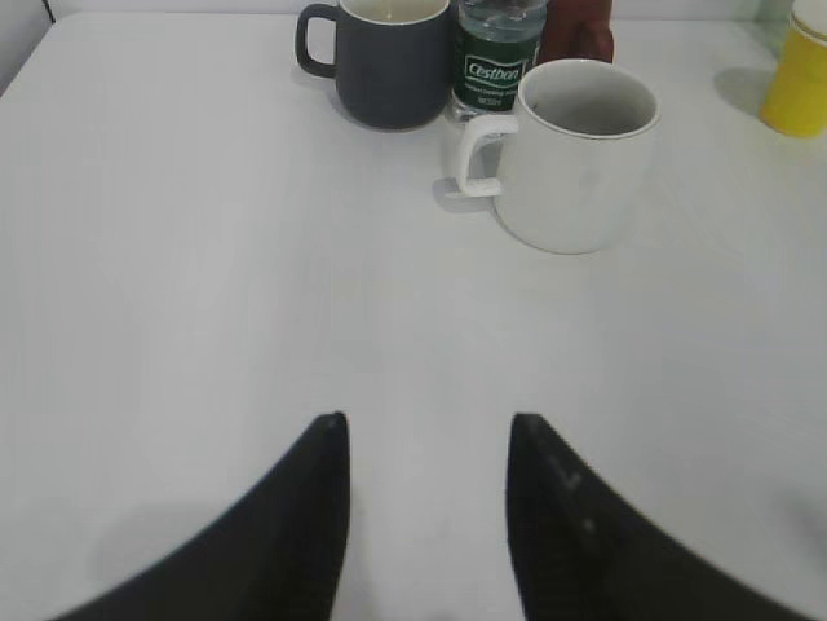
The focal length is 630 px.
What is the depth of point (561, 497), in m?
0.087
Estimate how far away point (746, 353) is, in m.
0.351
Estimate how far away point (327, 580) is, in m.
0.100
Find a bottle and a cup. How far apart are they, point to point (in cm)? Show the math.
Bottle: pixel (498, 31), depth ≈ 41.9 cm
Cup: pixel (578, 194), depth ≈ 36.7 cm
Offset in the image plane ≈ 12.1 cm
Depth offset = 41.9 - 36.7 = 5.2 cm
Distance = √(offset in the image plane² + depth offset²) = √(12.1² + 5.2²) = 13.2 cm
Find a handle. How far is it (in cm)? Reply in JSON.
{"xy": [495, 126], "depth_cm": 36.7}
